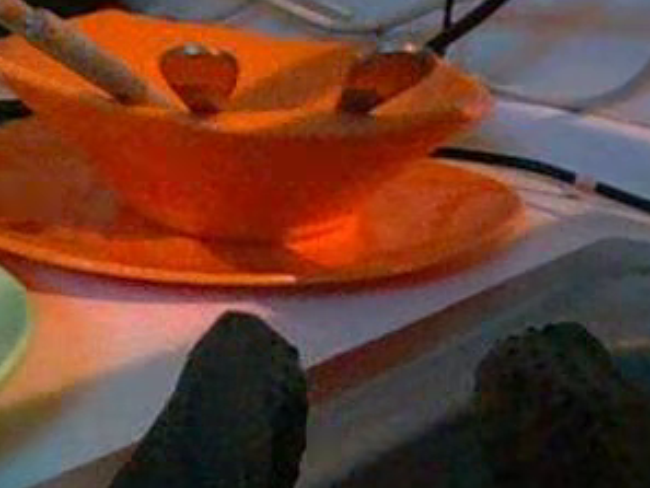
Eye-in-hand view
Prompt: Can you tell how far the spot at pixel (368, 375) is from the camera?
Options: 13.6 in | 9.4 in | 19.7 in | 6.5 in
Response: 9.4 in

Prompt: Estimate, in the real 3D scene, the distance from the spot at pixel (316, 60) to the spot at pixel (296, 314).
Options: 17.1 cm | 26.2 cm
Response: 17.1 cm

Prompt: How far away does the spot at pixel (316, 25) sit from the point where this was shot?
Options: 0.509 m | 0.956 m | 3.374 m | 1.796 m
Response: 0.509 m

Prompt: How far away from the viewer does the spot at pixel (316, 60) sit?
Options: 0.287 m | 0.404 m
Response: 0.404 m

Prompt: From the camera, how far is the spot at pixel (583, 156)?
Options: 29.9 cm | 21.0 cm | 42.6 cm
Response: 42.6 cm

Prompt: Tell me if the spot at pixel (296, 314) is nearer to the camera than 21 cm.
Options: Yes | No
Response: No

